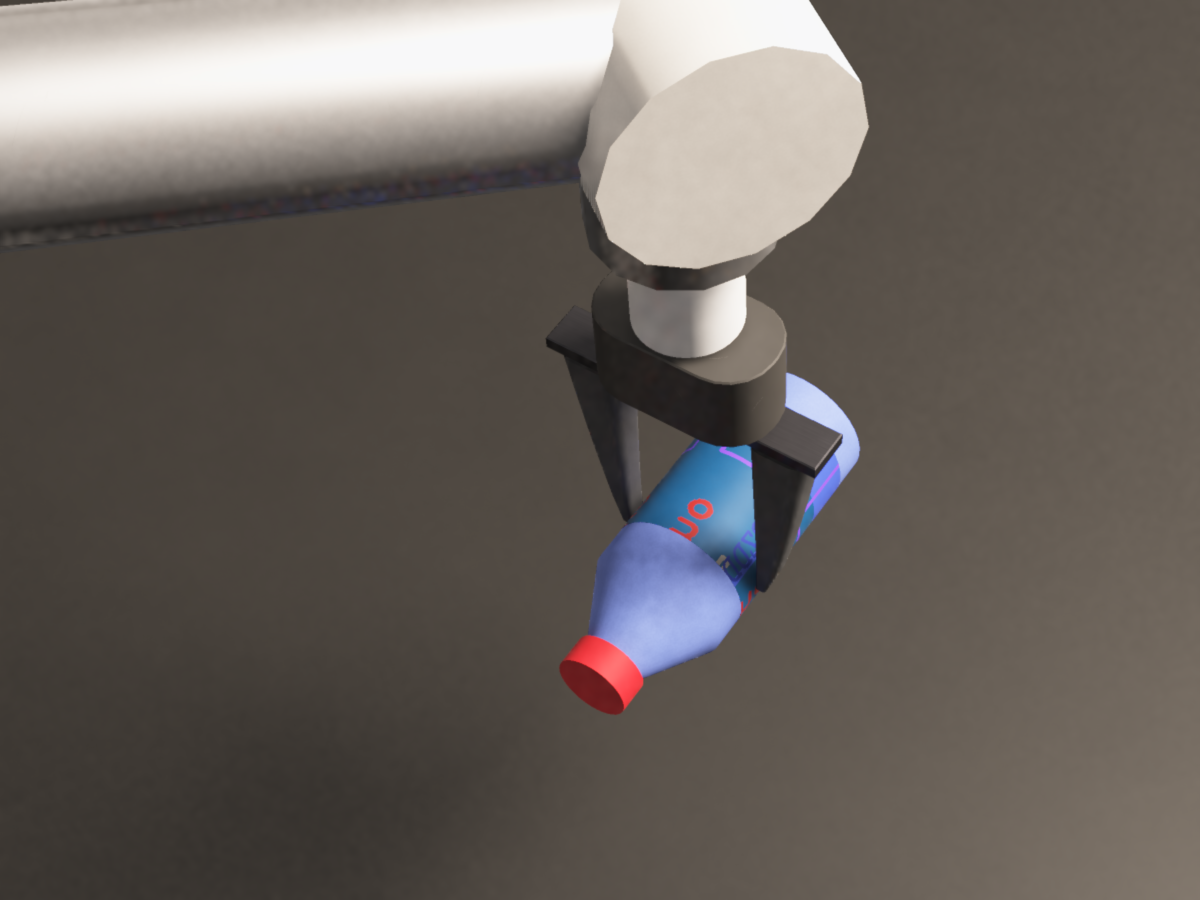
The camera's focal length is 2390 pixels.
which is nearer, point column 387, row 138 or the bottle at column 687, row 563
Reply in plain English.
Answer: Point column 387, row 138 is the nearer one.
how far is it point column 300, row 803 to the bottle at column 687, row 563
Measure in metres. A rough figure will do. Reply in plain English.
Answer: ~0.31 m
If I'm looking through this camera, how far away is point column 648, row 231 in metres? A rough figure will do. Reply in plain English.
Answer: It's about 0.72 m away.
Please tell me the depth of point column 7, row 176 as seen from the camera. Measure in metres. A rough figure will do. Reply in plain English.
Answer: About 0.63 m.
